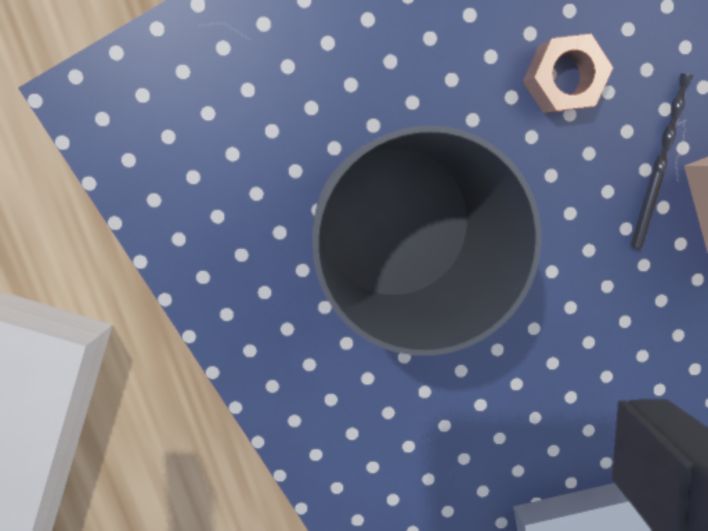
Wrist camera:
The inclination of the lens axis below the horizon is 80°.
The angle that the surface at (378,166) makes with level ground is 0°.
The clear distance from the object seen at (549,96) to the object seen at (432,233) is 3 cm.
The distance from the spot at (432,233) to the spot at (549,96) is 5 cm.
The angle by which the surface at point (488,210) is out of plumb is 3°.
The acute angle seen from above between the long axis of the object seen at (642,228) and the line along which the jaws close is 76°.
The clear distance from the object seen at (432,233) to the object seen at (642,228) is 5 cm.
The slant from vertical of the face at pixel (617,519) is 90°.
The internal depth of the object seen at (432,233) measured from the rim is 5 cm.
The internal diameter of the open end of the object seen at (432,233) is 5 cm.
